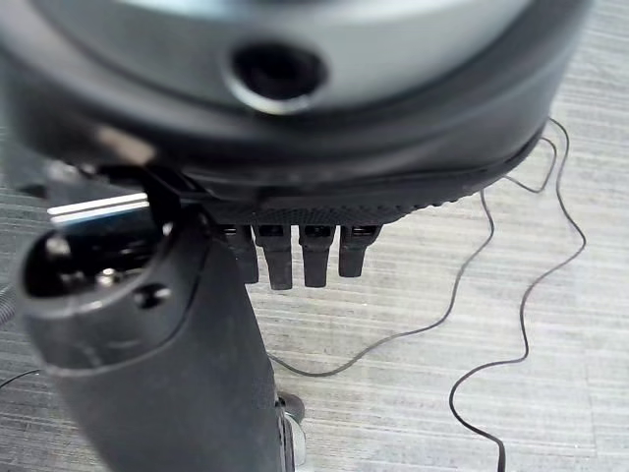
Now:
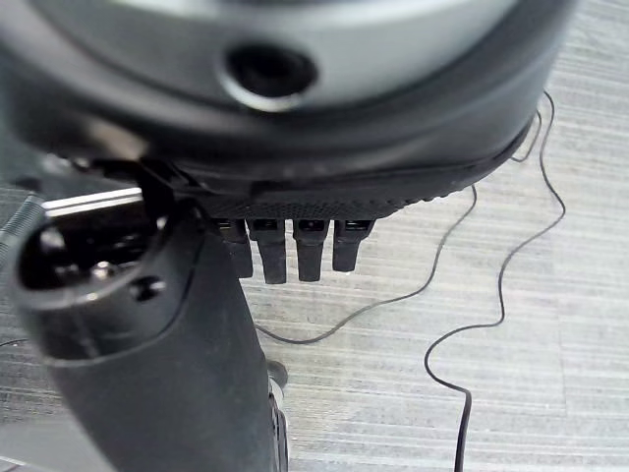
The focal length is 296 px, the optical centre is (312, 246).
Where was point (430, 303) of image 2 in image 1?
[450, 335]
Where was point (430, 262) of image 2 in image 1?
[449, 293]
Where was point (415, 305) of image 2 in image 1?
[434, 337]
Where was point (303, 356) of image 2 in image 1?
[320, 389]
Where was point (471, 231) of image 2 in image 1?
[489, 262]
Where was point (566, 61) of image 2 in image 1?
[578, 93]
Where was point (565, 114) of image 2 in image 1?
[580, 145]
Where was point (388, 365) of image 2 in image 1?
[408, 400]
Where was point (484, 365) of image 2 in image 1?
[508, 402]
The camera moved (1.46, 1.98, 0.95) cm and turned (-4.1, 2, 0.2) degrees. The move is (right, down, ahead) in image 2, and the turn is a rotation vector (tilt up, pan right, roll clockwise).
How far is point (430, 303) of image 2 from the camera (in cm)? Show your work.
In image 1: (450, 335)
Lens distortion: small
Without the rotation = (450, 335) rotated by (4.1, -2, -0.2) degrees = (435, 311)
Shift in y = 311 − 303 = 8 px, too small to triangulate
Estimated depth ≈ 64.1 cm
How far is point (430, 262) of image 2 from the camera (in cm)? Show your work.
In image 1: (449, 293)
Lens distortion: small
Without the rotation = (449, 293) rotated by (4.1, -2, -0.2) degrees = (436, 270)
Shift in y = 270 − 262 = 8 px, too small to triangulate
Estimated depth ≈ 66.3 cm
